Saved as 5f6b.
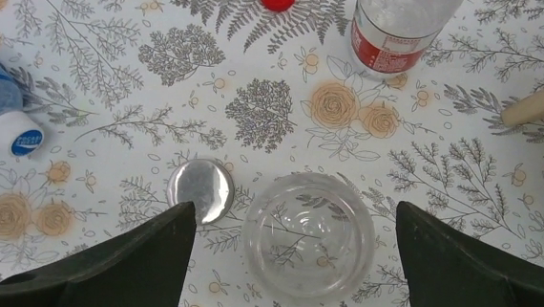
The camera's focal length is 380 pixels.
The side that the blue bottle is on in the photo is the left.
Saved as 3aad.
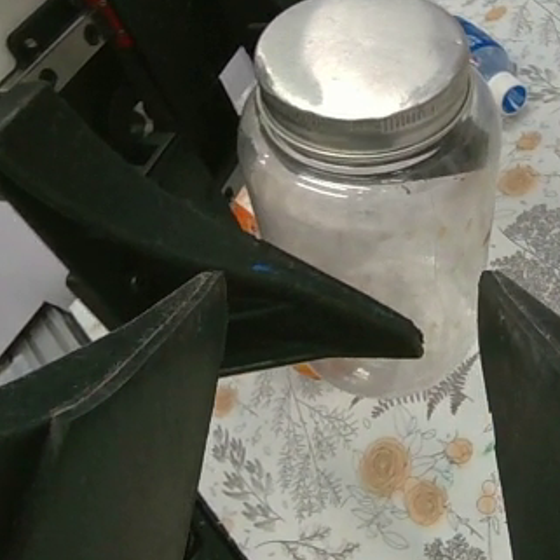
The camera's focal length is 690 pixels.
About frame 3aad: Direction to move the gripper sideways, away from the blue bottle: left.
